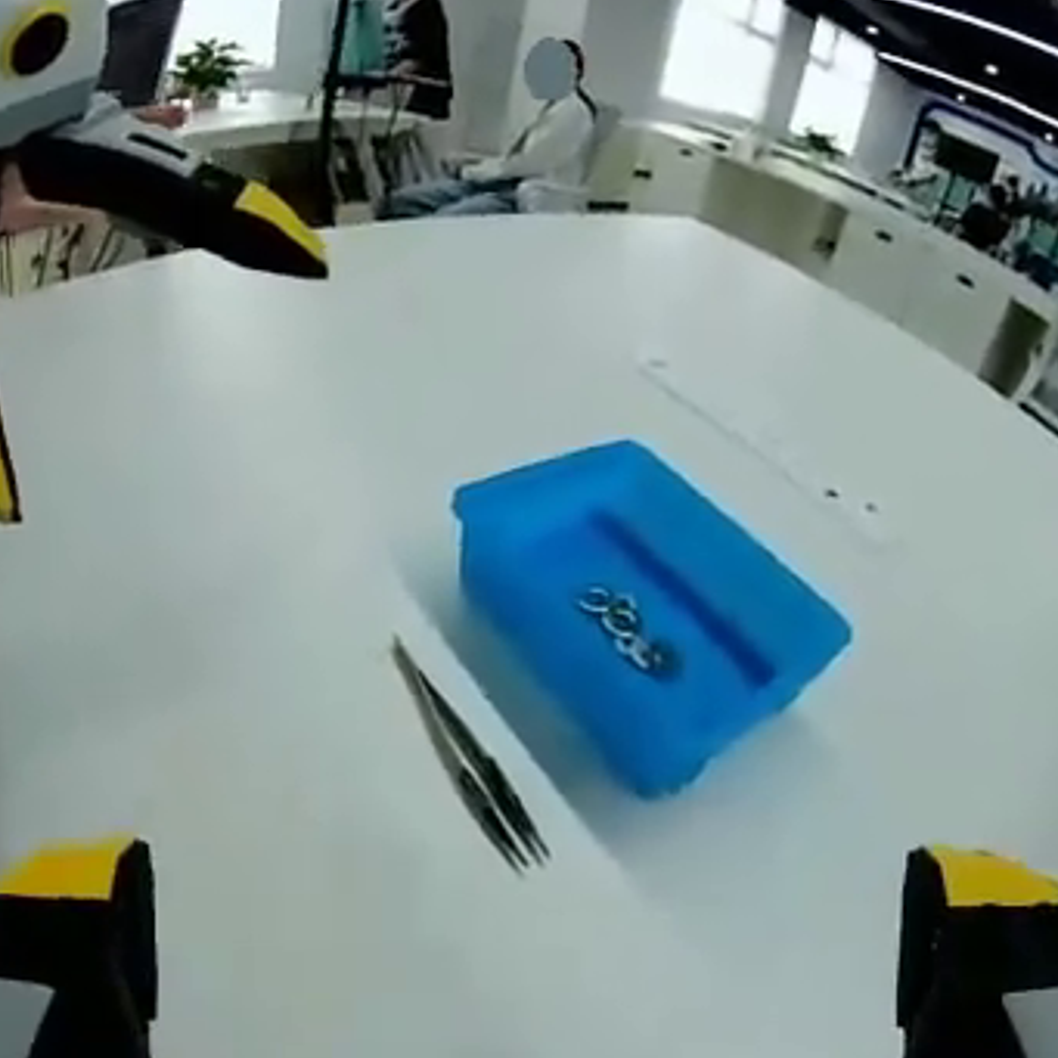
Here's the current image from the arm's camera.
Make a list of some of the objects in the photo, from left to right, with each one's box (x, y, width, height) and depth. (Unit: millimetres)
green potted plant: [174, 37, 74, 72]; 2002 mm
metal tweezers: [391, 639, 158, 233]; 253 mm
blue plastic bin: [453, 441, 397, 356]; 329 mm
white cabinet: [630, 127, 90, 90]; 2953 mm
white cabinet: [825, 208, 106, 118]; 2137 mm
white cabinet: [903, 248, 108, 124]; 1919 mm
computer monitor: [934, 133, 65, 53]; 3251 mm

